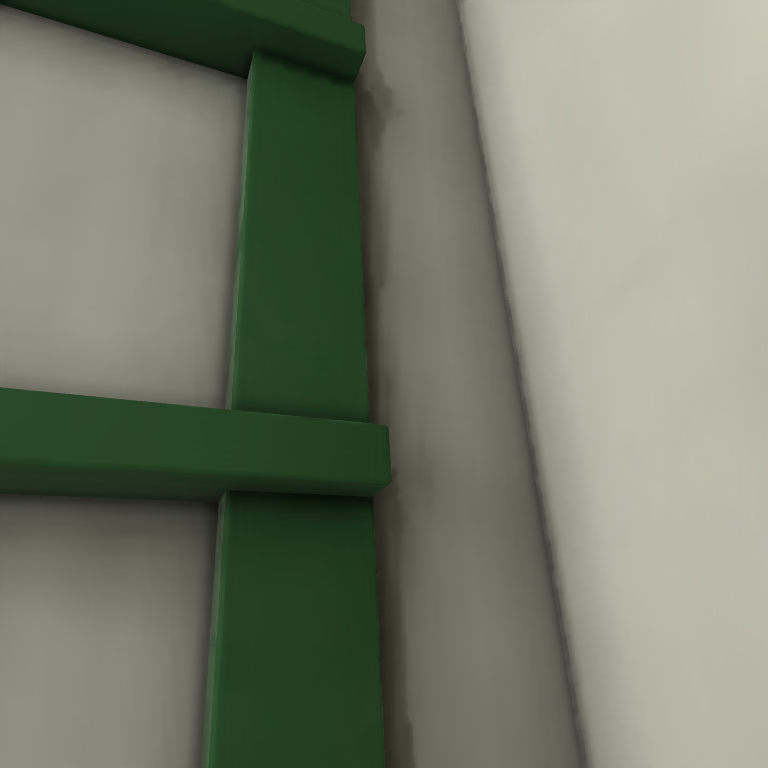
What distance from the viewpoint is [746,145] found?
21.1cm

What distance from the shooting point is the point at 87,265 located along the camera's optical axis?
0.25 meters

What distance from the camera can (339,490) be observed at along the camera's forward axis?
22.7 cm

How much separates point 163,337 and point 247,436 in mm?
77

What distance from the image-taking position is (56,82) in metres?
0.29

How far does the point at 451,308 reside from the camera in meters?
0.33

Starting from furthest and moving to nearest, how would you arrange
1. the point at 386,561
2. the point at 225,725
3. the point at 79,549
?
the point at 386,561 → the point at 79,549 → the point at 225,725

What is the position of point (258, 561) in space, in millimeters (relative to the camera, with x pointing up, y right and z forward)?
(-65, -46, 212)

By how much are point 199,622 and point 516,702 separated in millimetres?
138

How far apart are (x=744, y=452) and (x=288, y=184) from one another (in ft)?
0.76

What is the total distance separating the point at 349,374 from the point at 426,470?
61 millimetres

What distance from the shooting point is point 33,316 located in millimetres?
236

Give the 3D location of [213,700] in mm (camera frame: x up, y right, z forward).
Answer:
(-104, -56, 189)

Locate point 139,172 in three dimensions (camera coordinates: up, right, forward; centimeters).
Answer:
(10.4, -12.0, 28.4)

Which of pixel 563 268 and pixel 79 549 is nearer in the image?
pixel 79 549

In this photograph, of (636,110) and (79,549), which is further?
(636,110)

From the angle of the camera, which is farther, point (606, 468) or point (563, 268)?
point (563, 268)

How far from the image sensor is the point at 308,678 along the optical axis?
0.20 meters

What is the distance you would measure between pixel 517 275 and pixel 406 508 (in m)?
0.16

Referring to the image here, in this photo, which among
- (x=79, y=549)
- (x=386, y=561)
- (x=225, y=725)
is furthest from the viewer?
(x=386, y=561)

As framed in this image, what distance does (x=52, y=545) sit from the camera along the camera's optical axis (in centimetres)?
20.6

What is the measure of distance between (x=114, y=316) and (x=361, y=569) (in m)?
0.15

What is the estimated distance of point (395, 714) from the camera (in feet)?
0.74
